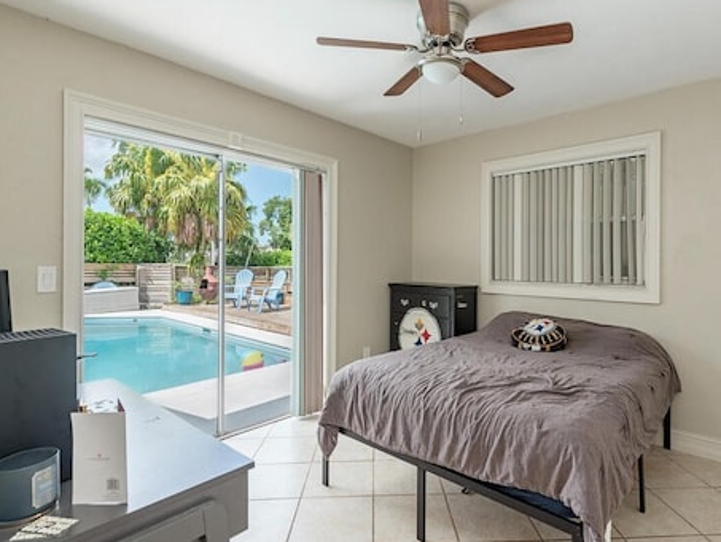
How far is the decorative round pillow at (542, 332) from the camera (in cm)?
290.6
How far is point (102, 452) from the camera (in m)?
0.914
